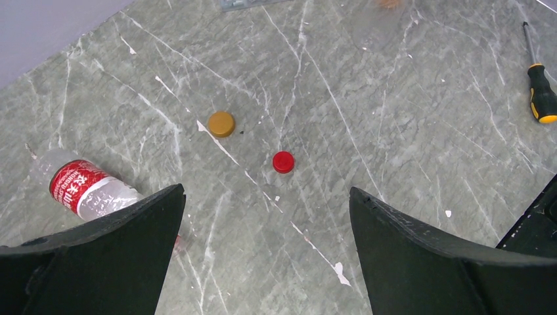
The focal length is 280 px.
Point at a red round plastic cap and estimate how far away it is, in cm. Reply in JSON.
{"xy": [283, 160], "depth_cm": 41.5}
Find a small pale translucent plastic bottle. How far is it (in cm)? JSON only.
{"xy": [93, 193], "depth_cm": 35.7}
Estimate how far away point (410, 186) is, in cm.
41.2
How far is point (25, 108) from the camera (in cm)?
45.6
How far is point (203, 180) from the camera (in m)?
0.42
